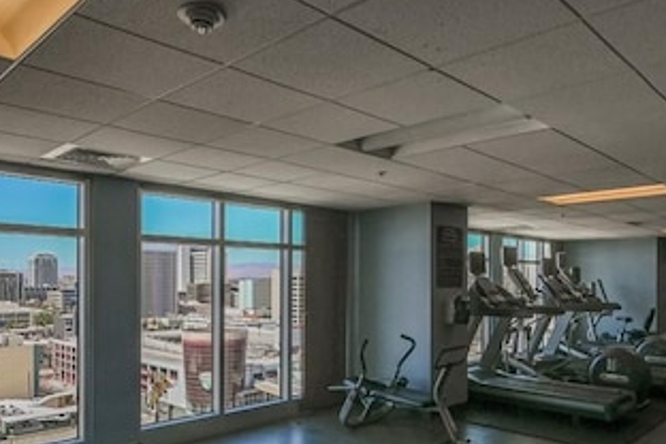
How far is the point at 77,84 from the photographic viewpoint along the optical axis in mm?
2689

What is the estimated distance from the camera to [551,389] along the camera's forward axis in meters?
5.95

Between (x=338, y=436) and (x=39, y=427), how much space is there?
2.77m

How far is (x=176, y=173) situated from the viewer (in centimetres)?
485

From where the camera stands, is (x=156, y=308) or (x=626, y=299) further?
(x=626, y=299)

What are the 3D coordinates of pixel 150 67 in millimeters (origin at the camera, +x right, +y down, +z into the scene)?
(-802, -661, 2468)

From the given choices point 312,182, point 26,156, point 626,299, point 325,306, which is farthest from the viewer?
point 626,299

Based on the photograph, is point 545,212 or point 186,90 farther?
point 545,212

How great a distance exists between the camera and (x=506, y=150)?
3.89 metres

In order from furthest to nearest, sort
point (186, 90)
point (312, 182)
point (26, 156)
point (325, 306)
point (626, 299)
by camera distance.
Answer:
point (626, 299), point (325, 306), point (312, 182), point (26, 156), point (186, 90)

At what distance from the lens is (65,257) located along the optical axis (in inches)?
188

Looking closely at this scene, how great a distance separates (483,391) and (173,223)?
4231 millimetres

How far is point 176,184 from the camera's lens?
539 centimetres

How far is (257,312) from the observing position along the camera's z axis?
20.4ft

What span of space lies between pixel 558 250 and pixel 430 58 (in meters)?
10.6

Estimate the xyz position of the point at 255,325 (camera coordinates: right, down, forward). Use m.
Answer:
(-0.91, 1.26, 6.16)

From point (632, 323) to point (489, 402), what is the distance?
19.3ft

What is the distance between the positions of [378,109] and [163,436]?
3953mm

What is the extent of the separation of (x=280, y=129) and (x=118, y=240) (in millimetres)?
2452

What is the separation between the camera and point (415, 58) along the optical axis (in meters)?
2.35

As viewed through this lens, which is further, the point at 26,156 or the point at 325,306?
the point at 325,306

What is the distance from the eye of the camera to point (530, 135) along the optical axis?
3.50 metres

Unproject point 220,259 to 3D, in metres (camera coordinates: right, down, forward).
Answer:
(-1.22, 0.45, 5.83)
